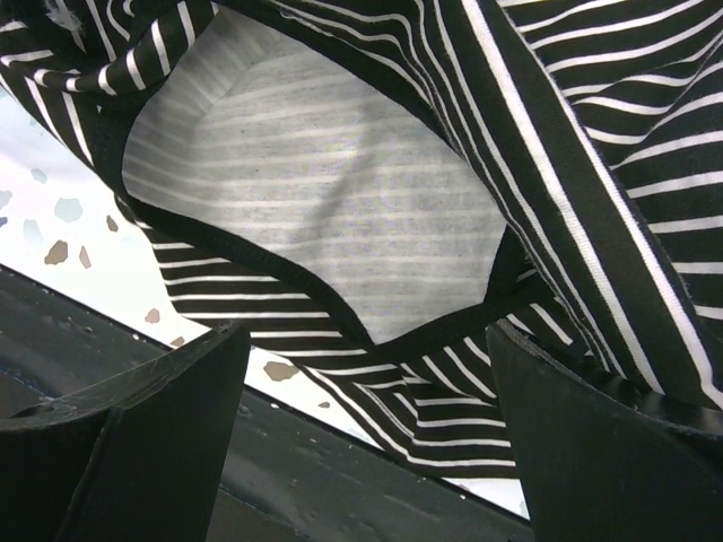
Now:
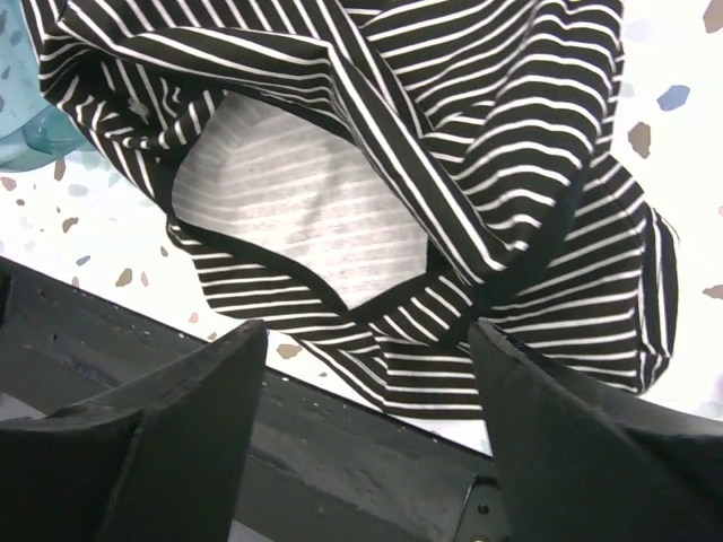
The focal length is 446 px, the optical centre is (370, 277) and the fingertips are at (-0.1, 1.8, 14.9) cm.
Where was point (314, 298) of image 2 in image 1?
[320, 311]
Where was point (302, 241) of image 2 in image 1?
[312, 240]
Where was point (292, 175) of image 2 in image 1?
[305, 146]
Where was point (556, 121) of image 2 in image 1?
out of view
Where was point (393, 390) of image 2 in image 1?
[423, 445]
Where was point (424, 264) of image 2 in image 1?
[483, 291]
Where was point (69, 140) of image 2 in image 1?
out of view
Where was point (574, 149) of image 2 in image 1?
out of view
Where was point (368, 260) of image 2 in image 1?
[404, 275]
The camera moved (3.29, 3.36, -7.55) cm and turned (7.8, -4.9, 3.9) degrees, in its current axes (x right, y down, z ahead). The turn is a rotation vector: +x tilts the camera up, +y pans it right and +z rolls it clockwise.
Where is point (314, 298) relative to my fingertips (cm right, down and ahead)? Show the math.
In image 1: (320, 311)
Lens distortion: small
Without the rotation = (320, 311) rotated by (-7.8, 4.9, -3.9) degrees = (362, 375)
Shift in y = 375 - 298 = 77 px
Pixels from centre = 375 - 277 = 98 px
Depth = (focal length × move down - pixels from centre × move ahead) / shift = (446 × 3.36 - 98 × (-7.55)) / 77 = (1498.56 - (-739.9)) / 77 = 2238.46 / 77 = 29.1 cm
Right of the camera = (x - centre x) × depth / focal length = (314 - 370) × 29.1 / 446 = -3.7 cm
Down from the camera = (y - centre y) × depth / focal length = (298 - 277) × 29.1 / 446 = 1.4 cm
From the fingertips = (right, down, depth) - fingertips = (-3.7, 1.4, 29.1) - (-0.1, 1.8, 14.9) = (-3.6, -0.4, 14.2) cm
Would closing now pinch that exact spot? no
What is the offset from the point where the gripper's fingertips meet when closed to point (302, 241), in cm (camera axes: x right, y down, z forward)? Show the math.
In image 1: (312, 240)
Lens distortion: small
Without the rotation = (312, 240) rotated by (-7.8, 4.9, -3.9) degrees = (350, 304)
Shift in y = 304 - 241 = 63 px
Pixels from centre = 304 - 277 = 27 px
Depth = (focal length × move down - pixels from centre × move ahead) / shift = (446 × 3.36 - 27 × (-7.55)) / 63 = (1498.56 - (-203.85)) / 63 = 1702.41 / 63 = 27.0 cm
Right of the camera = (x - centre x) × depth / focal length = (302 - 370) × 27.0 / 446 = -4.1 cm
Down from the camera = (y - centre y) × depth / focal length = (241 - 277) × 27.0 / 446 = -2.2 cm
From the fingertips = (right, down, depth) - fingertips = (-4.1, -2.2, 27.0) - (-0.1, 1.8, 14.9) = (-4.0, -4.0, 12.1) cm
Would closing now pinch that exact spot? no
